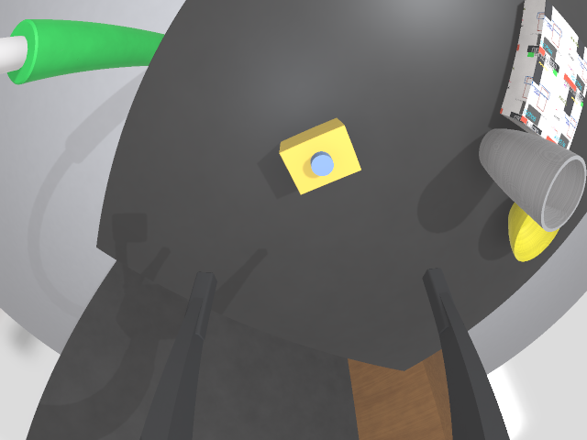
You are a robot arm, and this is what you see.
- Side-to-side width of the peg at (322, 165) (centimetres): 1.9
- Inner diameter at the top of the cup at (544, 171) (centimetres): 7.4
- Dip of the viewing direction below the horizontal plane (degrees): 58
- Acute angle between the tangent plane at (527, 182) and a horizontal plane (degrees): 89
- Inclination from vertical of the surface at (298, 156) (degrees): 90
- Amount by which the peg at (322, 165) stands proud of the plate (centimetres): 1.0
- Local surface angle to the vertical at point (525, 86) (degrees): 1
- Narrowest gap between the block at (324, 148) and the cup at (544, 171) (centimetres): 15.5
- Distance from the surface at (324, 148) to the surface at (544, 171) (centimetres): 20.3
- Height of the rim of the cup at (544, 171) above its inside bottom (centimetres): 12.0
